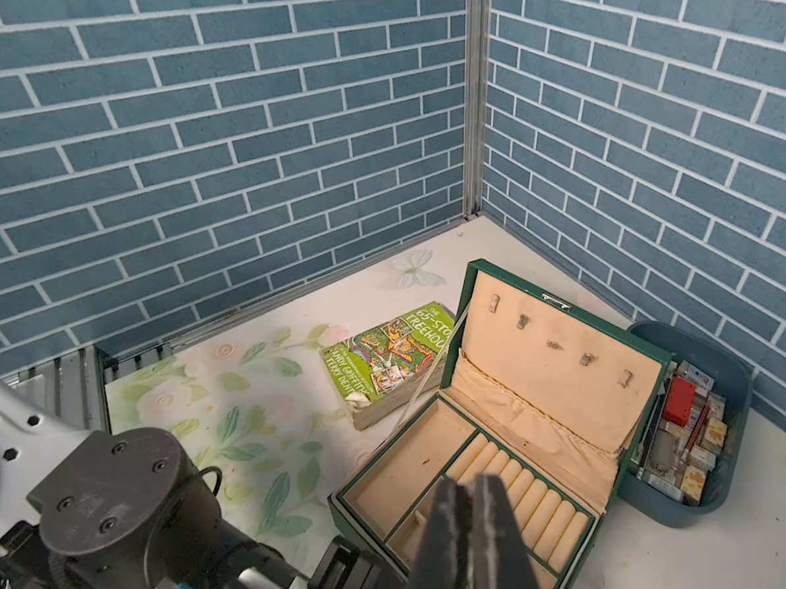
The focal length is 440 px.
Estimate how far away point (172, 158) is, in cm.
62.8
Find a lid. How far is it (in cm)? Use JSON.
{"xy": [551, 374], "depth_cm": 50.4}
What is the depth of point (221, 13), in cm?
58.6
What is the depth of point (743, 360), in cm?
63.8
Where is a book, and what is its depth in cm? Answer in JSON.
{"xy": [376, 364], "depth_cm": 62.8}
